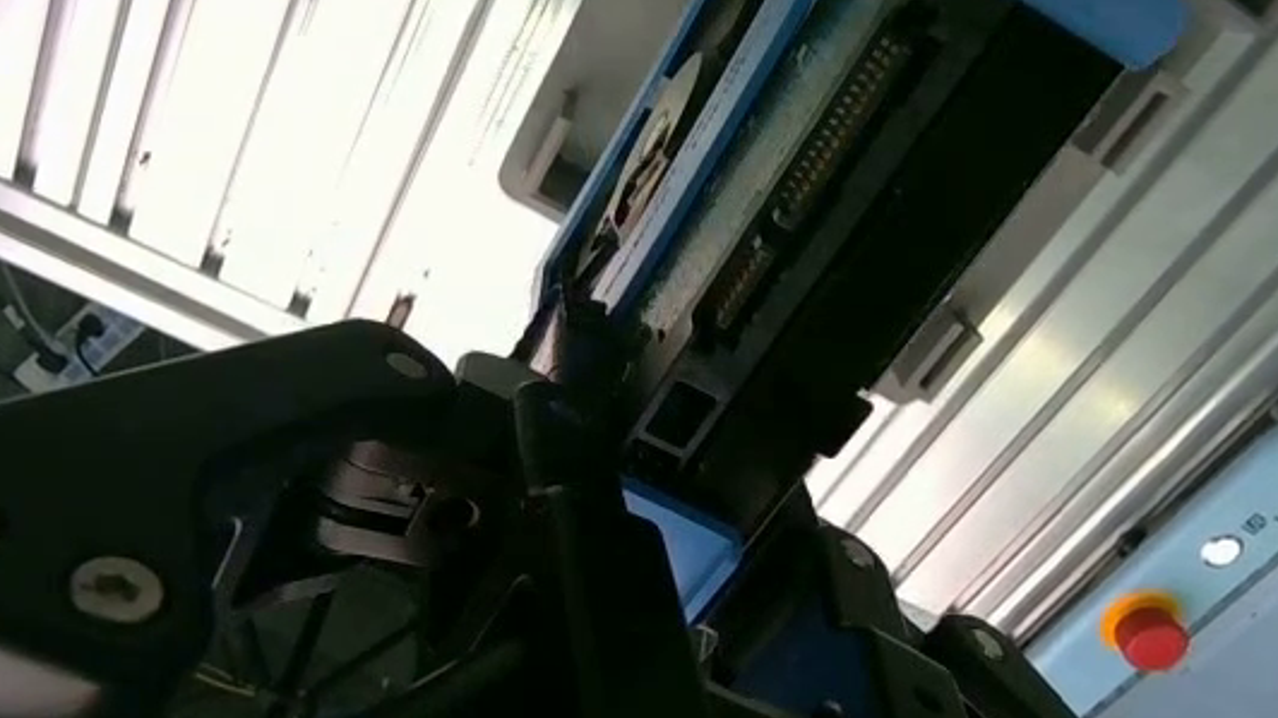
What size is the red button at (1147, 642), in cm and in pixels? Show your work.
Actual size ≈ 2.8 cm
Edge pixels: (1125, 657), (1179, 621)
Size in the image = √((1179 - 1125)² + (657 - 621)²) = 65 px
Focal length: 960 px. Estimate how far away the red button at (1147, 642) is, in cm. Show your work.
Depth = focal length × actual size / size in the image = 960 × 2.8 / 65 = 41.4 cm
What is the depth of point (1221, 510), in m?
0.420
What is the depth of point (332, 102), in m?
0.373
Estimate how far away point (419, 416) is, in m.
0.107
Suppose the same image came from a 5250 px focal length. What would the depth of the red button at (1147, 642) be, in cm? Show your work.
Depth = focal length × actual size / size in the image = 5250 × 2.8 / 65 = 226.2 cm
